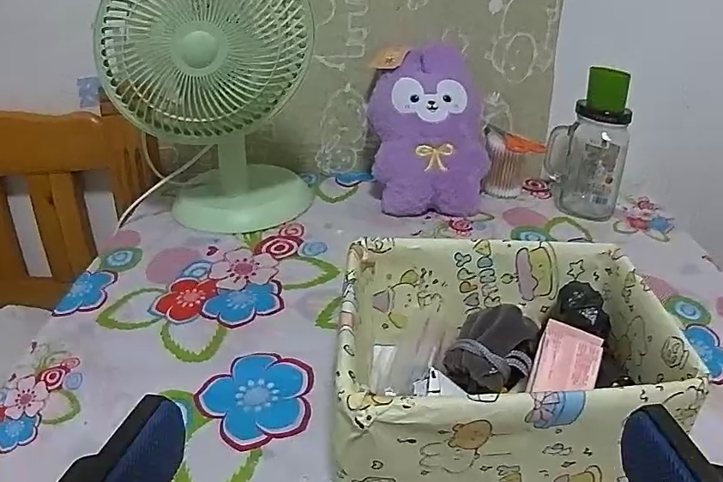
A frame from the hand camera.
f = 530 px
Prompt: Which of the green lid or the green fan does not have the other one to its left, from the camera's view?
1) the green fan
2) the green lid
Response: 1

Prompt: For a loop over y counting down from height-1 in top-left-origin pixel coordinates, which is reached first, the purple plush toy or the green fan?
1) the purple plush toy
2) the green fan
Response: 1

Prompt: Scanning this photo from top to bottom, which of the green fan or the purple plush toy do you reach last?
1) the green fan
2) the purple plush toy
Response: 2

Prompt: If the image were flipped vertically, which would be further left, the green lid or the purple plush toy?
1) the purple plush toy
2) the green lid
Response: 1

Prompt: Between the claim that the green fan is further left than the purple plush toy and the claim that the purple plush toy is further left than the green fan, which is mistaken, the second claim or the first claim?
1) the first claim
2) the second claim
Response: 2

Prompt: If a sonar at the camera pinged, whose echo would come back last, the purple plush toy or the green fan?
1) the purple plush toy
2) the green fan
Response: 1

